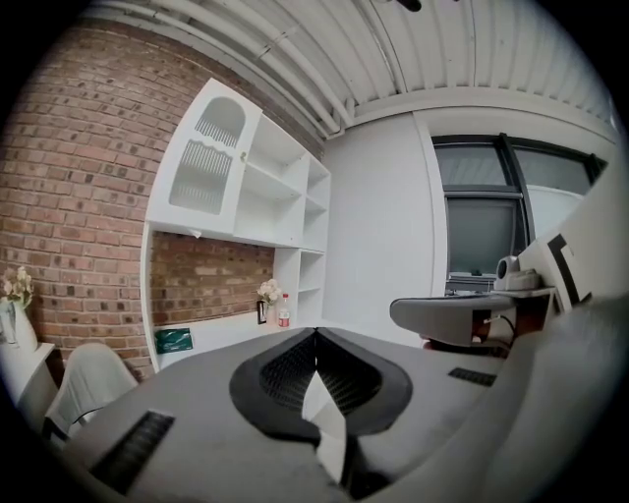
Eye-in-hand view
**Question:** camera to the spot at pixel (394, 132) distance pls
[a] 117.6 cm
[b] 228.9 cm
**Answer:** a

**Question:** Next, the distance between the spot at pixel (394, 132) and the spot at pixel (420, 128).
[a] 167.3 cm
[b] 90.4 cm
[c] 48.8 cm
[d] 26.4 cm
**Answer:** d

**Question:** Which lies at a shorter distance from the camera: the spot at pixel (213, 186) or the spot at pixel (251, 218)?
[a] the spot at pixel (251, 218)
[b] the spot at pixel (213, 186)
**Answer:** b

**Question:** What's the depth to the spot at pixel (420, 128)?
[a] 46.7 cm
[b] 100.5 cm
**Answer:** b

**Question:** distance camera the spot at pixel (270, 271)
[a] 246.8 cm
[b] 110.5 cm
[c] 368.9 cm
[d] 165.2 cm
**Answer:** b

